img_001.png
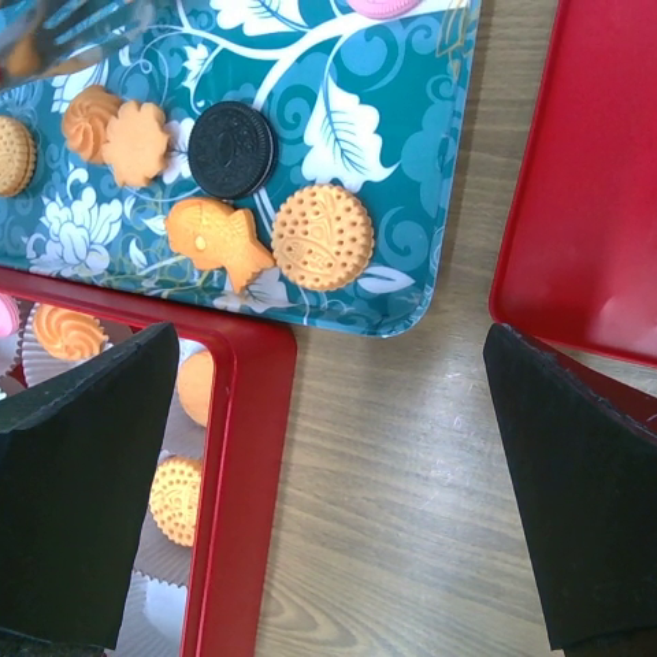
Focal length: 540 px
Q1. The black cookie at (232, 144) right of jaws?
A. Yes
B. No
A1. B

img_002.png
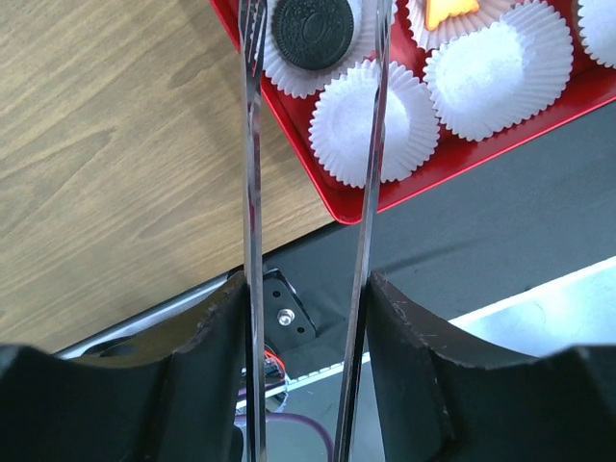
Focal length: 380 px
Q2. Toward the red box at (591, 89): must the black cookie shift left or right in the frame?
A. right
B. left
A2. A

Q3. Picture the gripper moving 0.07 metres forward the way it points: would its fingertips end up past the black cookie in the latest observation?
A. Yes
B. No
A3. B

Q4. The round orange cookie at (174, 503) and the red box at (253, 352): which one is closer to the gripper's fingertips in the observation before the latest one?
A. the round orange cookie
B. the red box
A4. B

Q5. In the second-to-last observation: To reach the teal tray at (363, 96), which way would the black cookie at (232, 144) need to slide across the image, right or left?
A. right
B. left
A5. A

